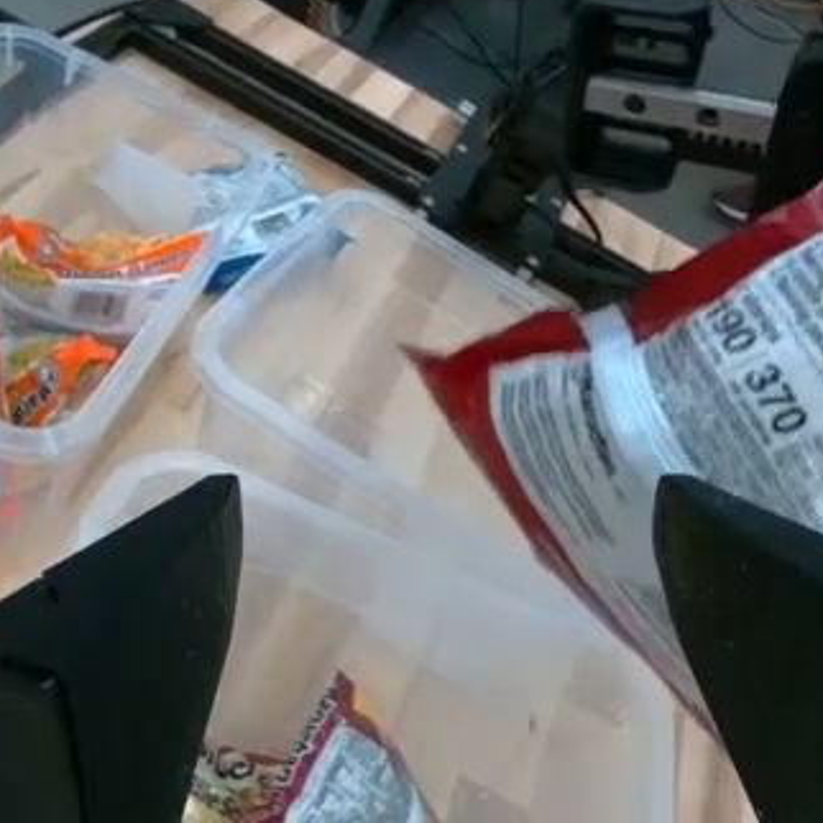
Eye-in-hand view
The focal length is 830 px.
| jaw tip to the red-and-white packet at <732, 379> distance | 0.06 metres |
